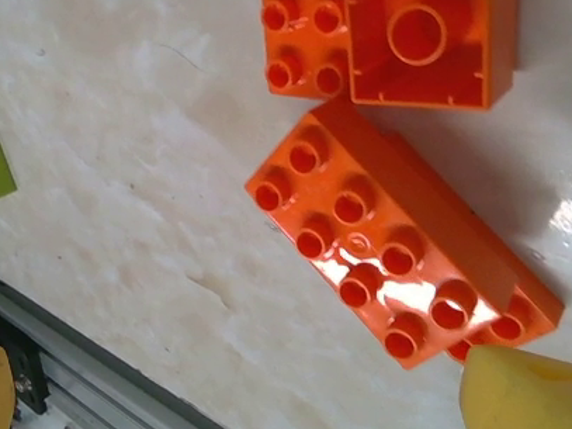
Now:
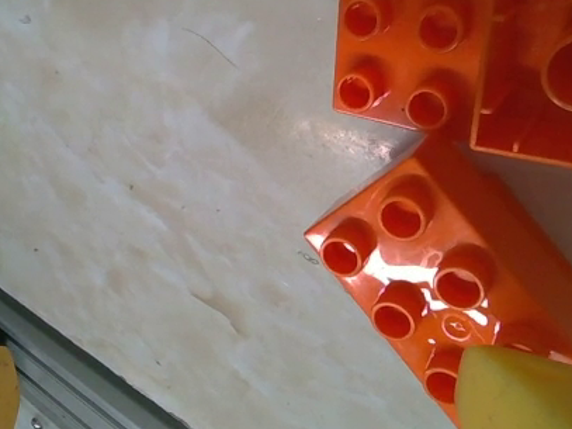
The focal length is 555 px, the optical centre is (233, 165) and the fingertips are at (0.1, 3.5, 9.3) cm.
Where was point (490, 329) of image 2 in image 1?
[378, 241]
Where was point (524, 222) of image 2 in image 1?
[415, 166]
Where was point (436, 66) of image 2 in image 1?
[331, 47]
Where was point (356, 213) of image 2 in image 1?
[276, 162]
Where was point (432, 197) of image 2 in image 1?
[326, 141]
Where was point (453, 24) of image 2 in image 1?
[335, 13]
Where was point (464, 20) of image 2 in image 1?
[341, 9]
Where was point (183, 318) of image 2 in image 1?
[183, 301]
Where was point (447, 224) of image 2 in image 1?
[339, 161]
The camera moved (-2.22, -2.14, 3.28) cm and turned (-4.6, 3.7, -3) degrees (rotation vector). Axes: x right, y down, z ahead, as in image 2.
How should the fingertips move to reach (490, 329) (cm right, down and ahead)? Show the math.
Same point in image 1: (378, 241)
Lens distortion: small
Without the rotation = (378, 241) rotated by (4.6, -3.7, 3) degrees = (336, 202)
Shift in x = 336 − 490 = -154 px
Pixels from centre = 336 − 233 = 103 px
Depth = (focal length × move right − pixels from centre × move ahead) / shift = (555 × (-2.22) − 103 × 3.28) / (-154) = (-1232.1 − 337.84) / (-154) = -1569.94 / (-154) = 10.2 cm
Right of the camera = (x − centre x) × depth / focal length = (490 − 233) × 10.2 / 555 = 4.7 cm
Down from the camera = (y − centre y) × depth / focal length = (329 − 165) × 10.2 / 555 = 3.0 cm
From the fingertips = (right, down, depth) − fingertips = (4.7, 3.0, 10.2) − (0.1, 3.5, 9.3) = (4.6, -0.5, 0.9) cm
Would the fingertips close on that exact spot? maybe
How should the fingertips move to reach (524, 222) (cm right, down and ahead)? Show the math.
Same point in image 1: (415, 166)
Lens distortion: small
Without the rotation = (415, 166) rotated by (4.6, -3.7, 3) degrees = (377, 130)
Shift in x = 377 − 524 = -147 px
Pixels from centre = 377 − 233 = 144 px
Depth = (focal length × move right − pixels from centre × move ahead) / shift = (555 × (-2.22) − 144 × 3.28) / (-147) = (-1232.1 − 472.32) / (-147) = -1704.42 / (-147) = 11.6 cm
Right of the camera = (x − centre x) × depth / focal length = (524 − 233) × 11.6 / 555 = 6.1 cm
Down from the camera = (y − centre y) × depth / focal length = (222 − 165) × 11.6 / 555 = 1.2 cm
From the fingertips = (right, down, depth) − fingertips = (6.1, 1.2, 11.6) − (0.1, 3.5, 9.3) = (6.0, -2.3, 2.3) cm
Would the fingertips close on that exact spot? no
